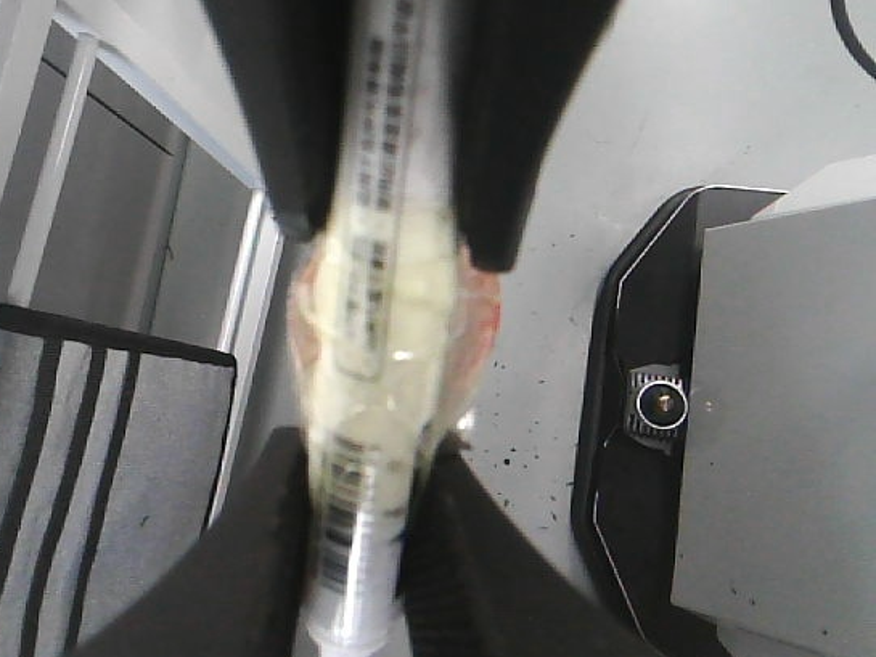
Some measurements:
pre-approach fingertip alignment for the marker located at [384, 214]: Right: 0.2 cm and up: 4.9 cm
